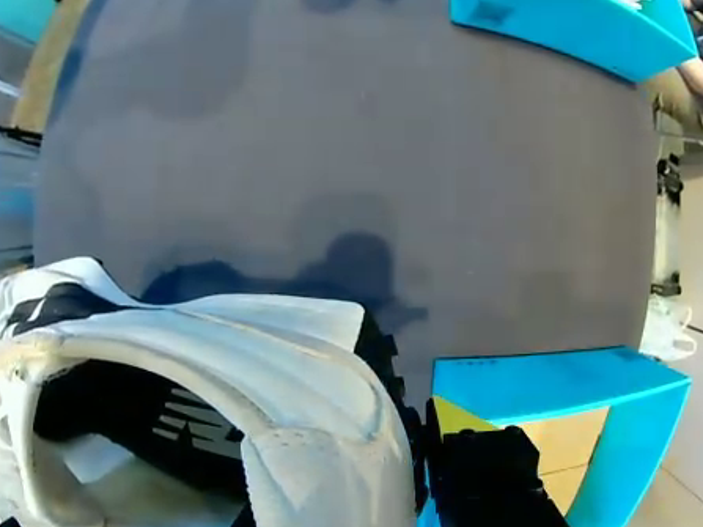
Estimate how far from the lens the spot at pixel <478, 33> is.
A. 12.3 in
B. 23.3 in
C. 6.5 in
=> A.
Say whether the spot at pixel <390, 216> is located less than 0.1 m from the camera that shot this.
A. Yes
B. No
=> B.
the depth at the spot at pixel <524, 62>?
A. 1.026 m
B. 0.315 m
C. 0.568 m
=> B.
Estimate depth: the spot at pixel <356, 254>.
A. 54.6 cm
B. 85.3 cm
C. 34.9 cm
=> C.
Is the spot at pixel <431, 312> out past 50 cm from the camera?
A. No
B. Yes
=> A.
